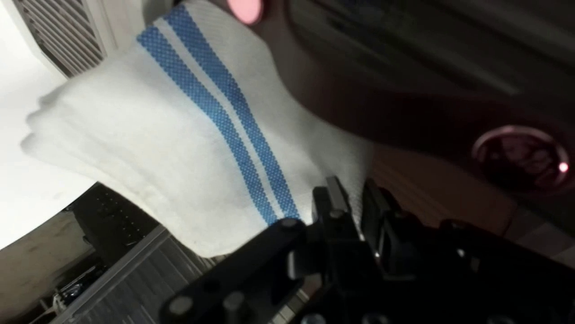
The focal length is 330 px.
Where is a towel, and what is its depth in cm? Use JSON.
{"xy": [189, 130], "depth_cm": 17.6}
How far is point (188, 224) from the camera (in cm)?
19.1
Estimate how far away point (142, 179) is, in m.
0.18
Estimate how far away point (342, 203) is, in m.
0.14
